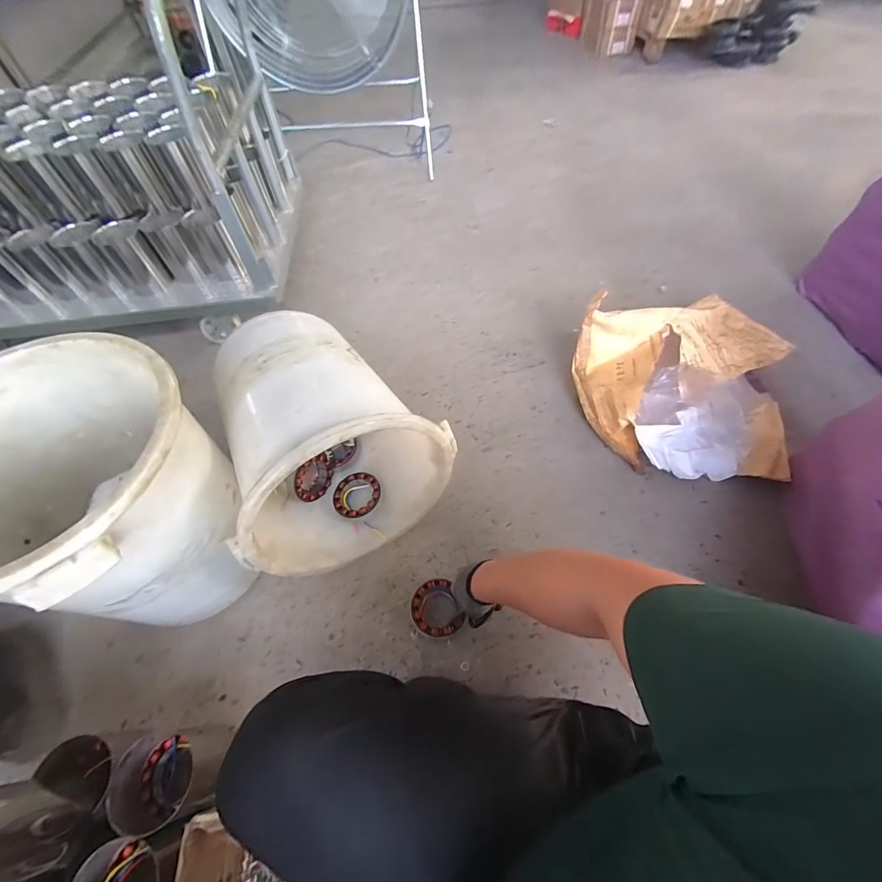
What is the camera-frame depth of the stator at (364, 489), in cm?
94.4
